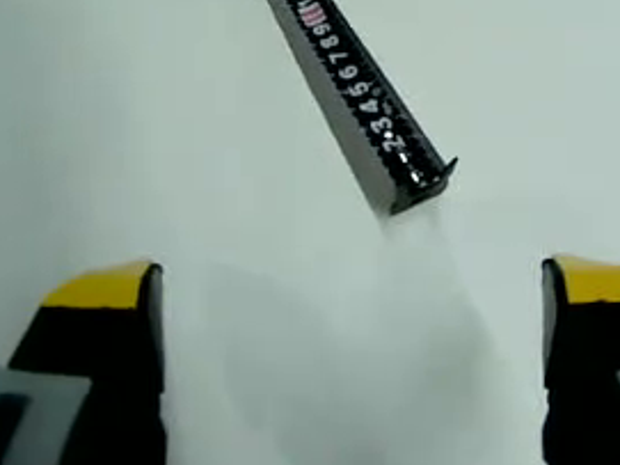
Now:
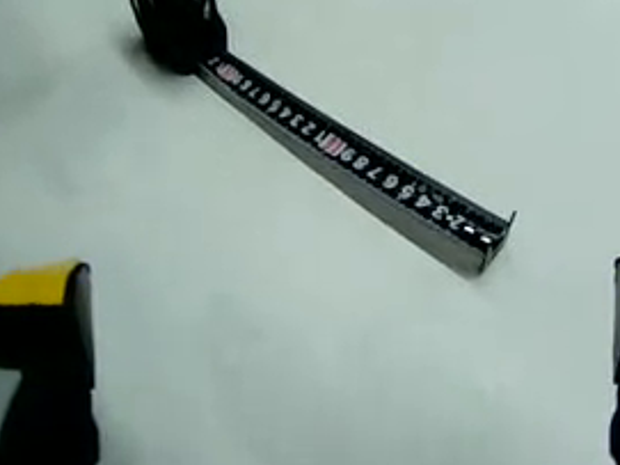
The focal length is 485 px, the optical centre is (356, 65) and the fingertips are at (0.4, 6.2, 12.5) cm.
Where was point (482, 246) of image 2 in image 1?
[404, 185]
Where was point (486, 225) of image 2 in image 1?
[421, 162]
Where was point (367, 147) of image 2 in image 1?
[343, 27]
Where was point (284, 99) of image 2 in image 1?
out of view
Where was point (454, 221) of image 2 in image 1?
[390, 140]
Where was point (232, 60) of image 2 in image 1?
out of view
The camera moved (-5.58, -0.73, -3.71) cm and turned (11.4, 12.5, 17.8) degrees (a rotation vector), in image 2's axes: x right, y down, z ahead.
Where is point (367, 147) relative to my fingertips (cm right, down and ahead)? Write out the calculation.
Match in image 1: (343, 27)
Lens distortion: small
Corrected for the turn = (343, 27) rotated by (-11.4, -12.5, -17.8) degrees = (240, 146)
Disparity in x = 240 − 367 = -127 px
Pixels from centre = 240 − 356 = -116 px
Depth = (focal length × move right − pixels from centre × move ahead) / disparity = (485 × (-5.58) − (-116) × (-3.71)) / (-127) = (-2706.3 − 430.36) / (-127) = -3136.66 / (-127) = 24.7 cm
Right of the camera = (x − centre x) × depth / focal length = (367 − 356) × 24.7 / 485 = 0.6 cm
Down from the camera = (y − centre y) × depth / focal length = (147 − 65) × 24.7 / 485 = 4.2 cm
From the fingertips = (right, down, depth) − fingertips = (0.6, 4.2, 24.7) − (0.4, 6.2, 12.5) = (0.2, -2.0, 12.2) cm
Would the fingertips close on that exact spot? no
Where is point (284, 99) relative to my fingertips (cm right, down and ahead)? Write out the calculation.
Match in image 1: out of view, so can't triangulate
Depth ≈ 28.6 cm
Right of the camera = (x − centre x) × depth / focal length = (284 − 356) × 28.6 / 485 = -4.2 cm
Down from the camera = (y − centre y) × depth / focal length = (99 − 65) × 28.6 / 485 = 2.0 cm
From the fingertips = (right, down, depth) − fingertips = (-4.2, 2.0, 28.6) − (0.4, 6.2, 12.5) = (-4.6, -4.2, 16.1) cm
Would the fingertips close on that exact spot? no
